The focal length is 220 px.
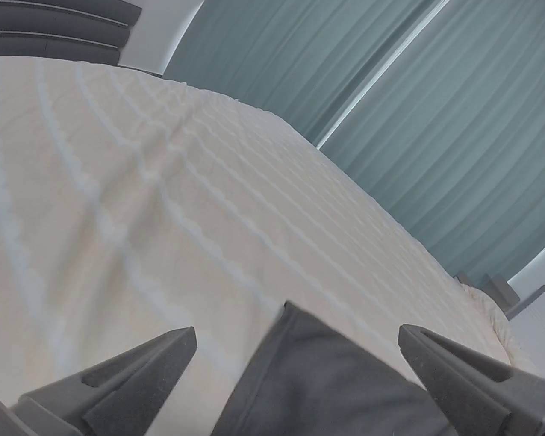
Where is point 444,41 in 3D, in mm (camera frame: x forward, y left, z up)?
(892, -1024, 1106)

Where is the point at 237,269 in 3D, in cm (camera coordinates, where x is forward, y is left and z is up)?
(21.3, 3.5, -5.0)

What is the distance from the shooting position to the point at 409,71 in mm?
1052

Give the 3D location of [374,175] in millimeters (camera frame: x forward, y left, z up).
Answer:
(1335, -655, 282)

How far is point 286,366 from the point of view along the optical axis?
0.151 meters

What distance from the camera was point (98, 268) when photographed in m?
0.130

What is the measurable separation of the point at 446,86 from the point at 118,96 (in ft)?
5.232

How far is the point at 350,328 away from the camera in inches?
9.52

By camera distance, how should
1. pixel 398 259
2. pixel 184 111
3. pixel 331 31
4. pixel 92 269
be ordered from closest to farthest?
pixel 92 269 → pixel 184 111 → pixel 398 259 → pixel 331 31

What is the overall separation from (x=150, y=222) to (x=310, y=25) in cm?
165.4

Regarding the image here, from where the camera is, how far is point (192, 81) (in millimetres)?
1639

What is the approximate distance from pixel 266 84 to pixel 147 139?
141.8 cm

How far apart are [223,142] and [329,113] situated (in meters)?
1.140

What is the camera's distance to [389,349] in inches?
9.75

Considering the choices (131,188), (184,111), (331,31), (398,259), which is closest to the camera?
(131,188)

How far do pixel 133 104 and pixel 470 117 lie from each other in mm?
1644

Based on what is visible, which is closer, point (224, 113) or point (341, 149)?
point (224, 113)

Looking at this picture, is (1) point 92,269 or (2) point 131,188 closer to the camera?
(1) point 92,269

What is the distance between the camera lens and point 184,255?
0.189 m

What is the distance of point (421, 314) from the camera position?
15.45 inches

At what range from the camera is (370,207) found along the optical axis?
855 millimetres

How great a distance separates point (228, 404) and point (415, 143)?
4.986ft

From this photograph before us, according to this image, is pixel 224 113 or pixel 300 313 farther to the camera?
pixel 224 113
